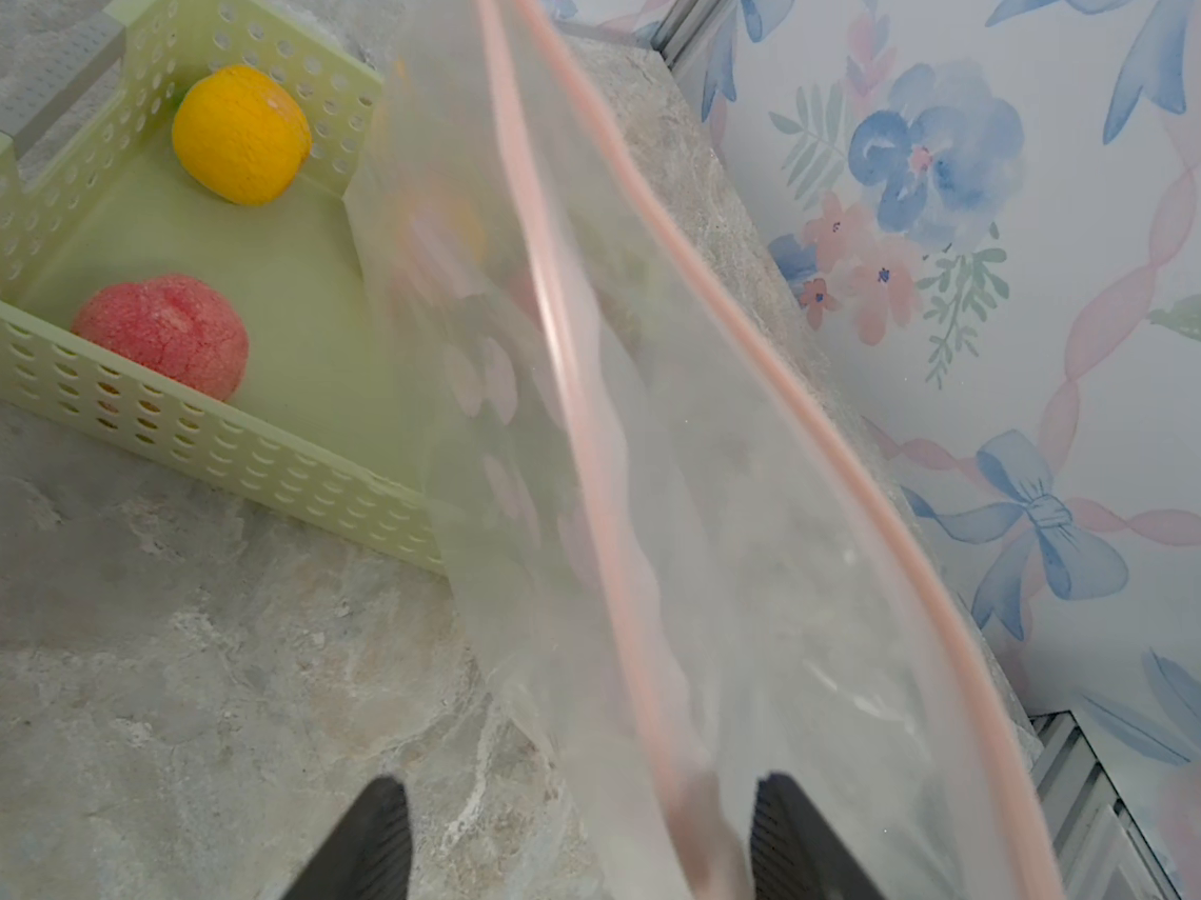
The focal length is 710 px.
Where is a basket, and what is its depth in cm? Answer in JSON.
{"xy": [14, 242], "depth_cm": 28.4}
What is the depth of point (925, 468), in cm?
65.9
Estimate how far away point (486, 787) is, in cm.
32.7
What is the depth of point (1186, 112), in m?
0.49
